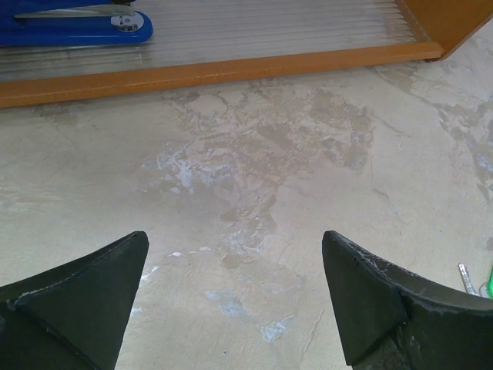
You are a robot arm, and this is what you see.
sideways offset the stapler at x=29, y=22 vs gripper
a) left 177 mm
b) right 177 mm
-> a) left 177 mm
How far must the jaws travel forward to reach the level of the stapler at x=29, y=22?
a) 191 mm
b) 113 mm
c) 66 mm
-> a) 191 mm
